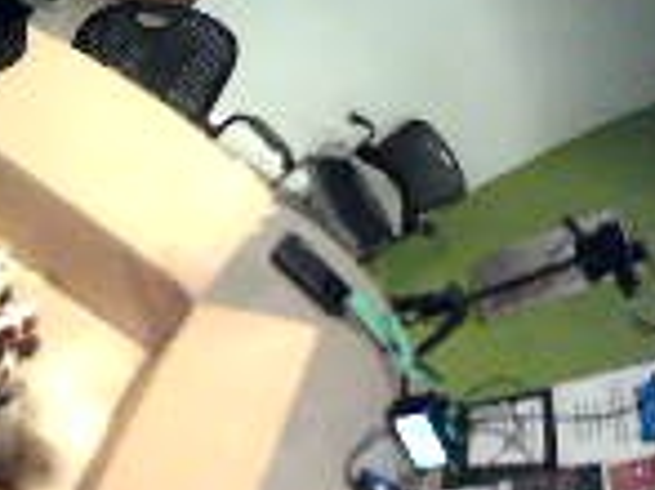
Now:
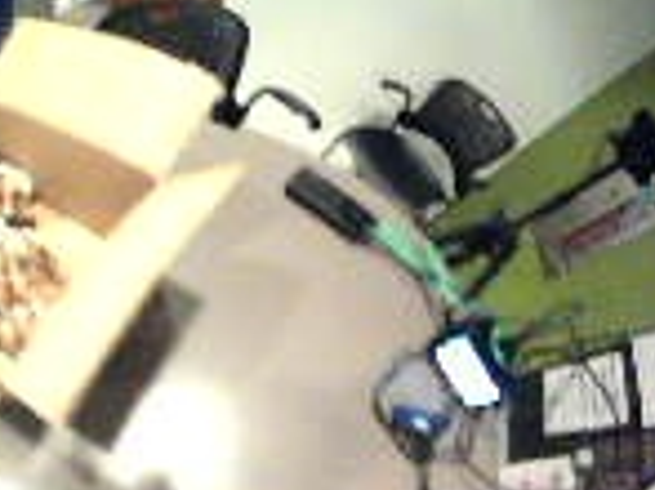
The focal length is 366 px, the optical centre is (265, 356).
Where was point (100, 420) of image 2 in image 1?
out of view
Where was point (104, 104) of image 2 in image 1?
[136, 189]
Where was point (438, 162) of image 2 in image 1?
[389, 199]
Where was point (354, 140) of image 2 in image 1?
[311, 168]
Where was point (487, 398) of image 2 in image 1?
[435, 461]
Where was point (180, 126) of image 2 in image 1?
[225, 237]
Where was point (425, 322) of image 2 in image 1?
[386, 390]
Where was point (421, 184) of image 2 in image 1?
[369, 220]
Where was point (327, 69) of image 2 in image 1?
[296, 91]
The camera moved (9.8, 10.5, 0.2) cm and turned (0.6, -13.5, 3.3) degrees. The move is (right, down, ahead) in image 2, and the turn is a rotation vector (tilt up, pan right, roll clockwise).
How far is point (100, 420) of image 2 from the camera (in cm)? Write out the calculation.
In image 1: out of view, so can't triangulate
Depth ≈ 34.9 cm
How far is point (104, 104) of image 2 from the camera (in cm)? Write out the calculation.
In image 1: (136, 189)
Lens distortion: too large to triangulate
Depth ≈ 24.5 cm
